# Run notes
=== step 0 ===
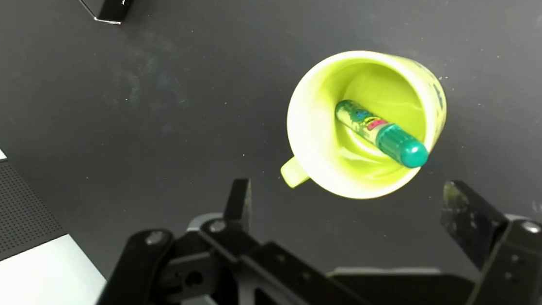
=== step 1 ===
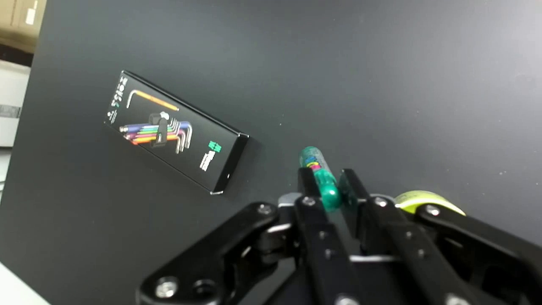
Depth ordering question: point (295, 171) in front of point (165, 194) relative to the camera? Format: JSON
{"result": true}
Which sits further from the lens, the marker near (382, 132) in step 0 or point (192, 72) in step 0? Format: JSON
{"result": "point (192, 72) in step 0"}
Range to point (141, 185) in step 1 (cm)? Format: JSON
{"result_cm": 53.7}
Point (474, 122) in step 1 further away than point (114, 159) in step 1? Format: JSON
{"result": false}
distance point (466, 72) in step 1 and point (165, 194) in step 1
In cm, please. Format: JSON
{"result_cm": 46.0}
